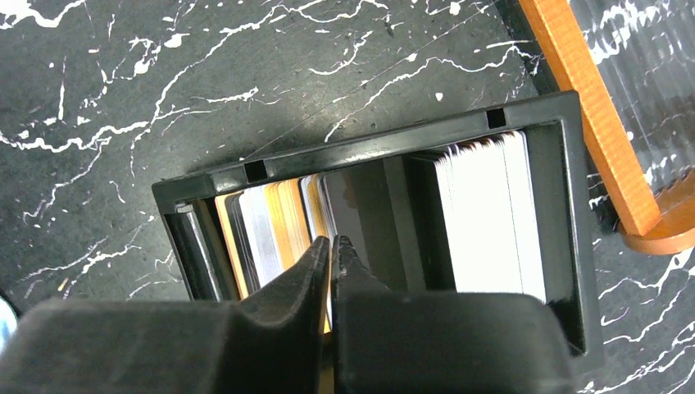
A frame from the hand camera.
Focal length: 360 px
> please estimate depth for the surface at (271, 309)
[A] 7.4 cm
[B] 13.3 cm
[A] 7.4 cm
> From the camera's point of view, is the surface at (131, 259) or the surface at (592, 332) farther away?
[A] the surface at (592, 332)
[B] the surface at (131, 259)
[B] the surface at (131, 259)
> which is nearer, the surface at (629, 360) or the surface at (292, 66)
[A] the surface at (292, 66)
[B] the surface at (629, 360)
[A] the surface at (292, 66)
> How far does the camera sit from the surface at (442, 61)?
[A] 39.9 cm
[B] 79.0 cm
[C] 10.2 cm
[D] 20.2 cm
[D] 20.2 cm
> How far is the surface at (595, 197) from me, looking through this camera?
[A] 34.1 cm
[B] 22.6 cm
[B] 22.6 cm
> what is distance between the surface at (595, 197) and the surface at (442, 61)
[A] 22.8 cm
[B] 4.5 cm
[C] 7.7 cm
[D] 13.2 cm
[D] 13.2 cm
